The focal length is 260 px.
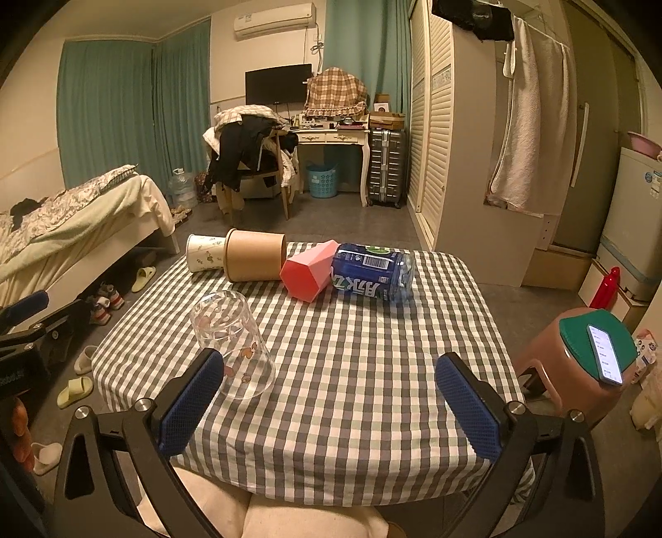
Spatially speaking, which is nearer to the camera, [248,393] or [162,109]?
[248,393]

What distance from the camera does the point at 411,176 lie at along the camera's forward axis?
2.170 meters

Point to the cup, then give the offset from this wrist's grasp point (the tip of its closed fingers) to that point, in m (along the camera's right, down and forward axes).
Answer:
[233,343], offset (-0.085, 0.020, 0.076)

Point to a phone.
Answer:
(597, 352)

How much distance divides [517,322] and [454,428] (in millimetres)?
1140

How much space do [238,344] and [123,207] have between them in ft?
4.451

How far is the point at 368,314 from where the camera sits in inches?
13.65

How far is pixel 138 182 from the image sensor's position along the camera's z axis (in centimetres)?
108.9

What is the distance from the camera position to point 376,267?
1.103ft

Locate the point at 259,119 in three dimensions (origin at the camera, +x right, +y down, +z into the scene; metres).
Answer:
(-0.468, -1.047, 1.411)

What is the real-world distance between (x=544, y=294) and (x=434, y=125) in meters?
1.316

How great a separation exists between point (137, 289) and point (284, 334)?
1424 millimetres

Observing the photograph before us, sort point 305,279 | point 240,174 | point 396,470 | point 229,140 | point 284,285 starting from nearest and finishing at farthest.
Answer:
point 396,470 → point 305,279 → point 284,285 → point 229,140 → point 240,174

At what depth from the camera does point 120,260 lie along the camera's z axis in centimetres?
149.6

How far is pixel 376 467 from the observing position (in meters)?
0.177

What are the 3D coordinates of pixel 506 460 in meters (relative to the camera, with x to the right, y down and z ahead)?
(0.045, 0.047, 0.040)

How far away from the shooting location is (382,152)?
1.988 m

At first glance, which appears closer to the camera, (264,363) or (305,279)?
(264,363)

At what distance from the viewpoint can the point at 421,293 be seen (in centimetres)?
37.7
